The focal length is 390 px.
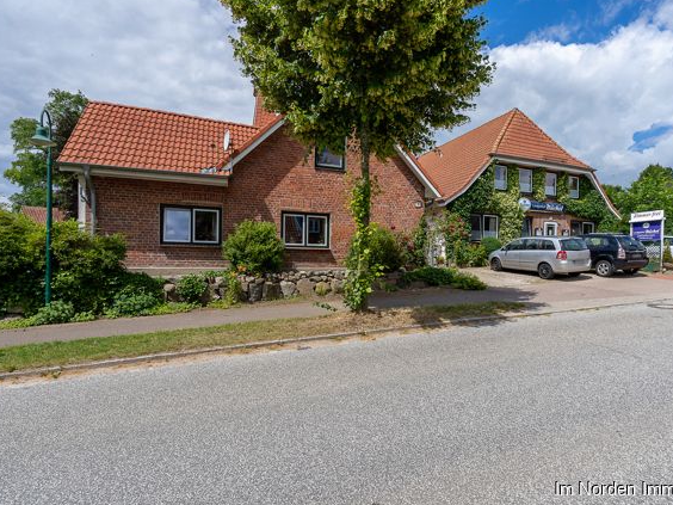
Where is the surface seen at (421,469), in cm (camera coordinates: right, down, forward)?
(65, 164, 293)

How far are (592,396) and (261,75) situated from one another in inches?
293

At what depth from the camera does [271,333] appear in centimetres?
727

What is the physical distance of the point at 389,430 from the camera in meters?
3.57

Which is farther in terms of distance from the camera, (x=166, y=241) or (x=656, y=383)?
(x=166, y=241)

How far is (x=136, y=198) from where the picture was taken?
39.8 ft

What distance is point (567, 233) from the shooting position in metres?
22.6

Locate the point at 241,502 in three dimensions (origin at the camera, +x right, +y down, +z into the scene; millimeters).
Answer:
(-634, 1675, 2656)

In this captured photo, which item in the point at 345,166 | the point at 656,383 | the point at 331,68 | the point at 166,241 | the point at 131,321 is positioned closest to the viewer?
the point at 656,383

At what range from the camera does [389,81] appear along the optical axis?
6.89 m

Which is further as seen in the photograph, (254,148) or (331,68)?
(254,148)

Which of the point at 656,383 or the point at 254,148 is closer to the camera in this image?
the point at 656,383

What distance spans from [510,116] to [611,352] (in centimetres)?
2138

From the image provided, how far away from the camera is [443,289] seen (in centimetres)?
1249

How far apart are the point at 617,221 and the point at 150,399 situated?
26985mm

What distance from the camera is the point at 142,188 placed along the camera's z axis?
12186 millimetres

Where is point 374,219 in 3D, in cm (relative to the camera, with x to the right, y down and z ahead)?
(146, -128, 1495)

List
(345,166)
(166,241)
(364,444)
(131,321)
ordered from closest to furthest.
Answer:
(364,444) → (131,321) → (166,241) → (345,166)

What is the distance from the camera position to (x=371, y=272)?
27.2 ft

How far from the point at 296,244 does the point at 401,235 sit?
4055 millimetres

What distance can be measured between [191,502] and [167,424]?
139cm

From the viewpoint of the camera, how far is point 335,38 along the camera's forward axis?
6.62 metres

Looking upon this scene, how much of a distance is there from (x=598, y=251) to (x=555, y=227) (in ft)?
24.6
